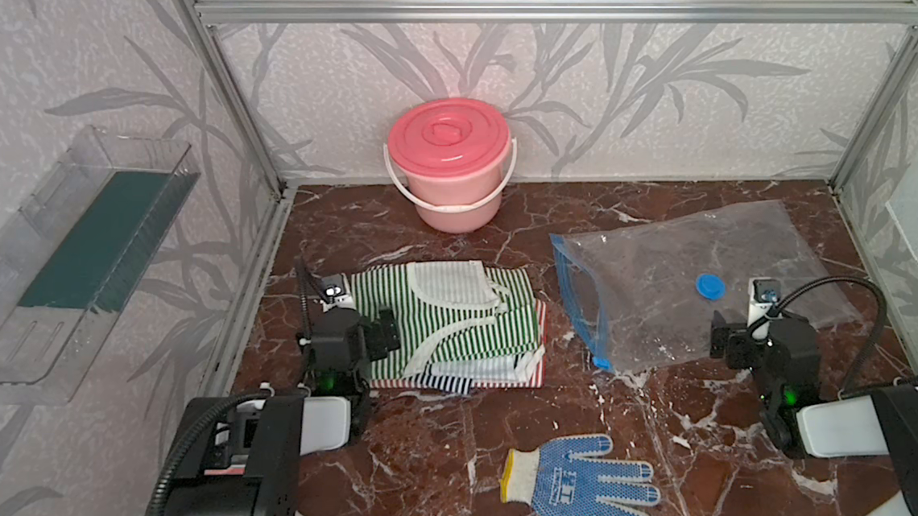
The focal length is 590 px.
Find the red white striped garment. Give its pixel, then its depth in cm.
(542, 314), 102.0 cm
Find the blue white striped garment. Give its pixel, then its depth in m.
(454, 377), 0.920 m
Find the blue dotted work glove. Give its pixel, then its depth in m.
(564, 480), 0.848 m
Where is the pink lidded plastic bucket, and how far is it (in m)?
(452, 159), 1.010 m
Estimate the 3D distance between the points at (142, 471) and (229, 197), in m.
0.485
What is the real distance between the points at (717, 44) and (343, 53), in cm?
65.6
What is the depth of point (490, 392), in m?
0.938
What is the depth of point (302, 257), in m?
1.114
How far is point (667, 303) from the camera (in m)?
1.052
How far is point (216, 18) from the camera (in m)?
0.958
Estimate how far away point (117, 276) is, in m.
0.638
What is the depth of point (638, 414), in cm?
91.8
